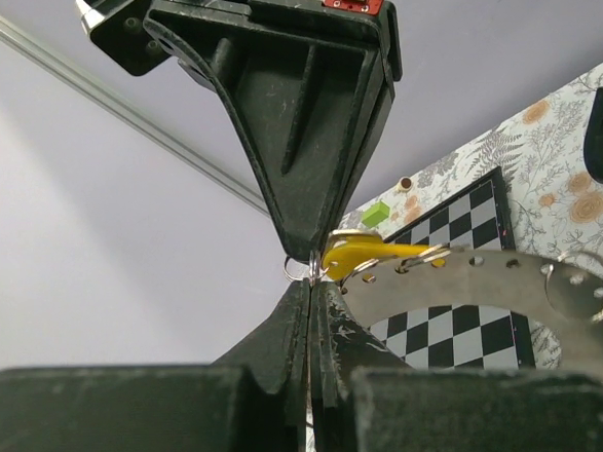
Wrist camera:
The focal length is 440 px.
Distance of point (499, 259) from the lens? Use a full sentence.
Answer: Point (499, 259) is at a depth of 14.7 centimeters.
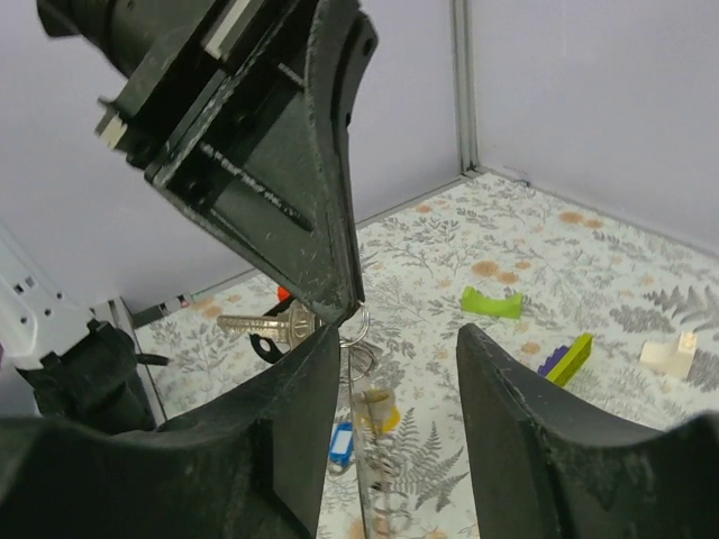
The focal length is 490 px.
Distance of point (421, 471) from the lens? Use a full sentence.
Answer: Point (421, 471) is at a depth of 45.8 centimeters.
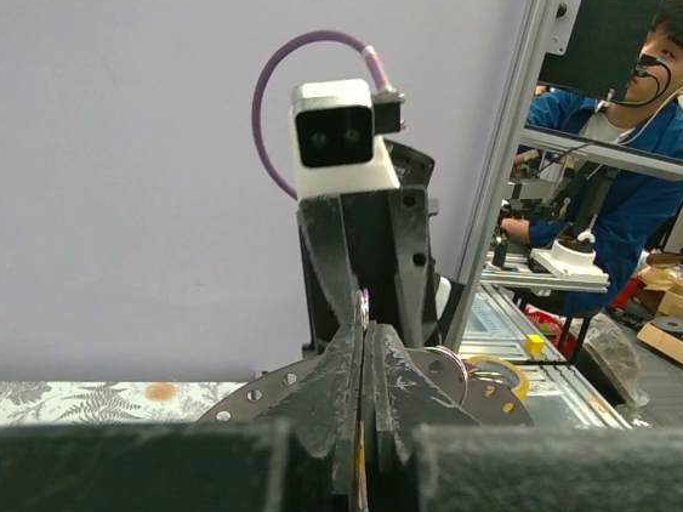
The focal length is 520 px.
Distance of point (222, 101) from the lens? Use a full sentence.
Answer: Point (222, 101) is at a depth of 64.7 centimeters.
